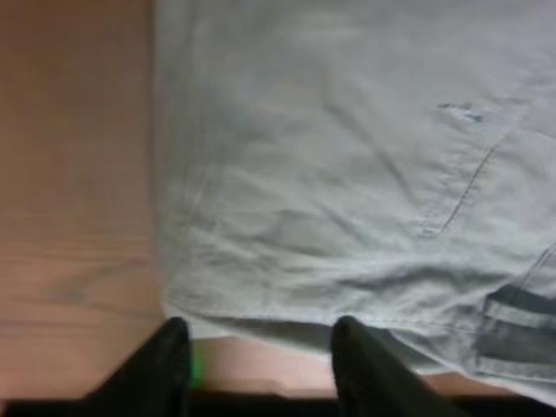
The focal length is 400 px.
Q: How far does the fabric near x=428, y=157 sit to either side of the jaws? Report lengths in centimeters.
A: 8.4 to the right
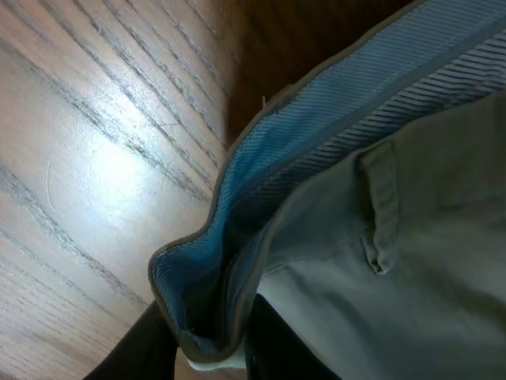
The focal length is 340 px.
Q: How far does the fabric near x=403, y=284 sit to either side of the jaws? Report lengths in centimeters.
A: 8.1 to the right
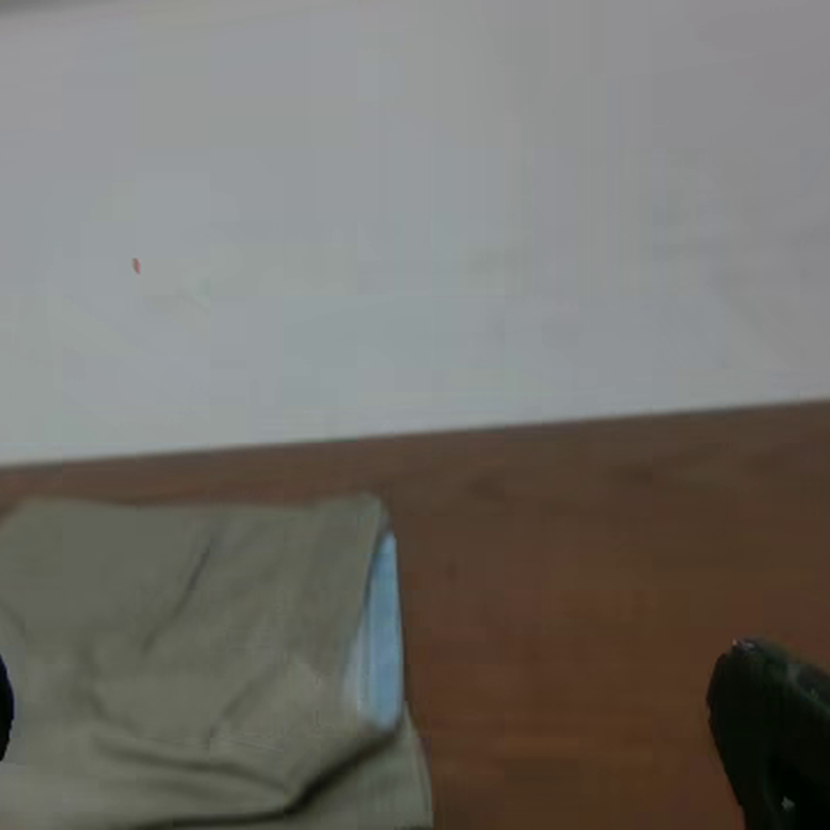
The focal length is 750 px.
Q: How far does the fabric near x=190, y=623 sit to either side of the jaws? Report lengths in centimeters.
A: 9.3 to the left
